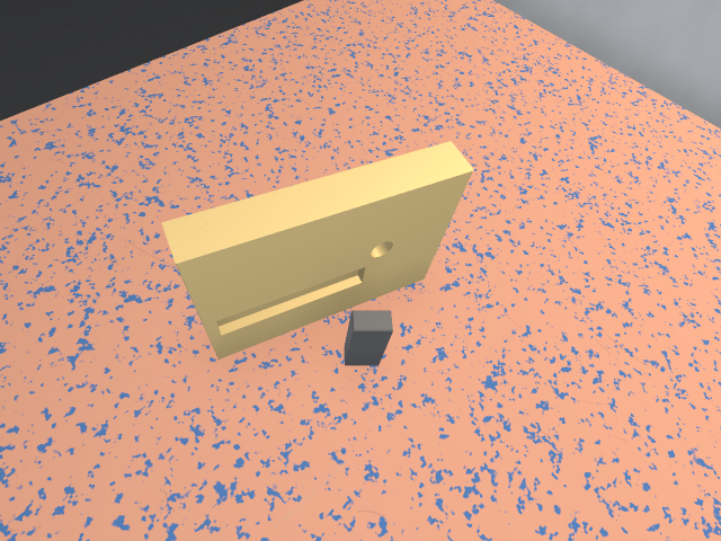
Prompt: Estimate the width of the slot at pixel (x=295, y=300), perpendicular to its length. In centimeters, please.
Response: 2 cm.

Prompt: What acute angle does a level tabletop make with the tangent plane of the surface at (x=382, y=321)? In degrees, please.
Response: 0 degrees.

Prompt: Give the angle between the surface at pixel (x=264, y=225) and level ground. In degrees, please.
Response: 0 degrees.

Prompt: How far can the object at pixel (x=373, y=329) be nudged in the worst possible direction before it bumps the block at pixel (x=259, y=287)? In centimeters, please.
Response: 3 cm.

